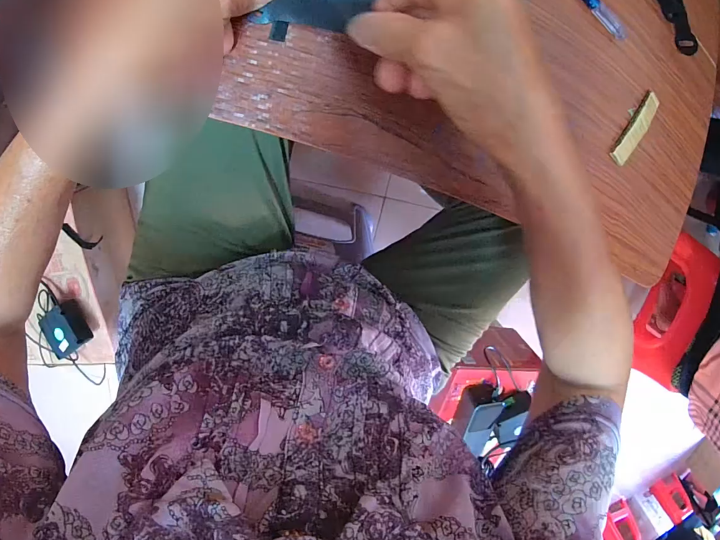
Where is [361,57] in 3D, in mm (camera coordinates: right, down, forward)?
(4, -128, 208)

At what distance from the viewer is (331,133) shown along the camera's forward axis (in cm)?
22.3

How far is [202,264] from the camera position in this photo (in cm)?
32.9

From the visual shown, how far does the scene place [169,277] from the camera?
0.328m

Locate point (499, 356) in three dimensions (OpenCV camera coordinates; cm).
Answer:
(22.4, 13.6, 57.3)

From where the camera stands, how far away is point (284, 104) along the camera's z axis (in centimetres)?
21.1

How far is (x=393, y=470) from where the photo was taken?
0.206 metres

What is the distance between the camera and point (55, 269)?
492 mm

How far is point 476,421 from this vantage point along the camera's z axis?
544mm

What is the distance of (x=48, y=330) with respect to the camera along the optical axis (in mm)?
476

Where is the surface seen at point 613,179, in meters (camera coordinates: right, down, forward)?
(0.221, -0.075, 0.273)

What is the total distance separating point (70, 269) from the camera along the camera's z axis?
0.496m
